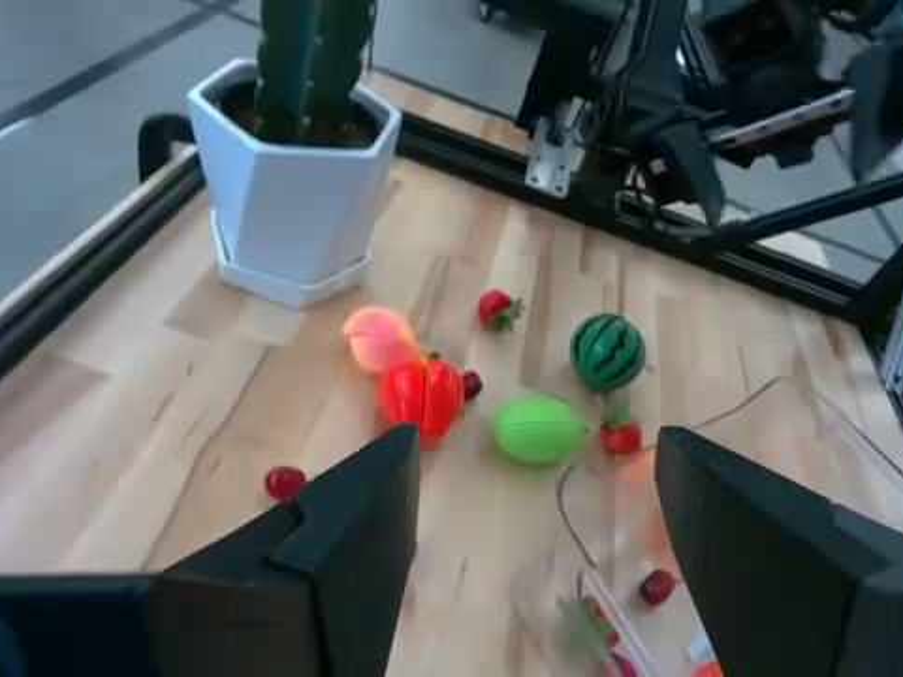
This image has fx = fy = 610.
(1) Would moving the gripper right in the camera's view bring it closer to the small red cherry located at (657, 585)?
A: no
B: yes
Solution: B
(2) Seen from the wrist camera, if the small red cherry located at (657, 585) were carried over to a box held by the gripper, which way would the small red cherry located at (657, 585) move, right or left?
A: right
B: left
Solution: B
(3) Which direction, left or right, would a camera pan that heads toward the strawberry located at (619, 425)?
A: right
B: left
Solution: A
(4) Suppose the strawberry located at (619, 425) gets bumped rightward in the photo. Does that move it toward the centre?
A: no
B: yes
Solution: A
